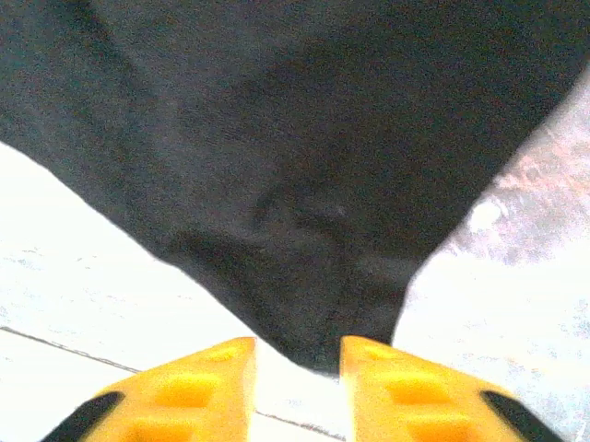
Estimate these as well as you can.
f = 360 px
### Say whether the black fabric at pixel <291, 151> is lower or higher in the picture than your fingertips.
higher

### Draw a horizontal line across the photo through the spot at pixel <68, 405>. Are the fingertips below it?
no

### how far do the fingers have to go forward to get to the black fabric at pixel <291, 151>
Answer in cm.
4.0cm

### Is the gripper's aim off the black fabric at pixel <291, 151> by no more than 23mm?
no

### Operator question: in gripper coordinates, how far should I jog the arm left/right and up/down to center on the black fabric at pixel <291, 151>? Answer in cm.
left 0.3cm; up 4.2cm

